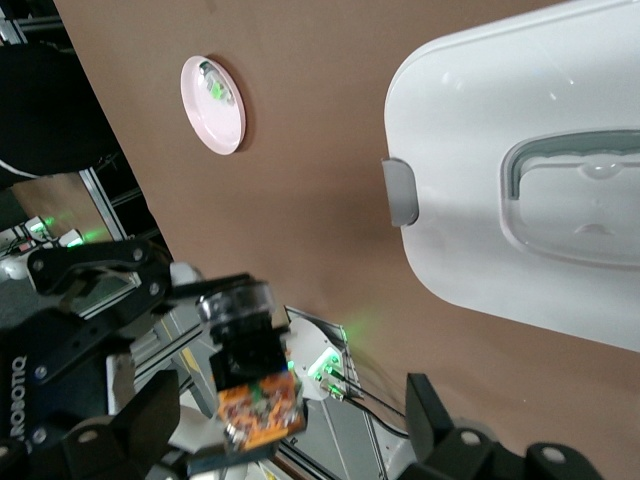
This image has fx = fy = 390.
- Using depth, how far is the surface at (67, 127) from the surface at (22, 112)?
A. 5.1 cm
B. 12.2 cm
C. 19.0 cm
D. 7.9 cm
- B
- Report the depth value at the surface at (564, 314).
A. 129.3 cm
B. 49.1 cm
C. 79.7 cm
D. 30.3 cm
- D
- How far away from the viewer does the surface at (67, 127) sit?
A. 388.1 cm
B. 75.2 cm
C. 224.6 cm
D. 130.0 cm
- D
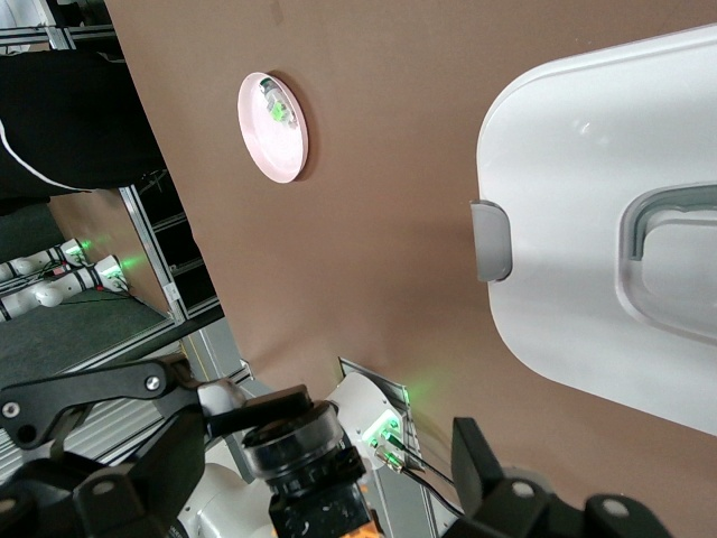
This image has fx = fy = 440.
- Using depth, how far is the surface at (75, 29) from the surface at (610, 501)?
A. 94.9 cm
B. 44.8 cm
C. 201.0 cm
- C
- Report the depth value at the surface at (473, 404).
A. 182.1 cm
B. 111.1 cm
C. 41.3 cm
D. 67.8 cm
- D
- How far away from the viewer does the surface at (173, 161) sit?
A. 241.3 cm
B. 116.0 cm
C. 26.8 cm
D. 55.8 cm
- B
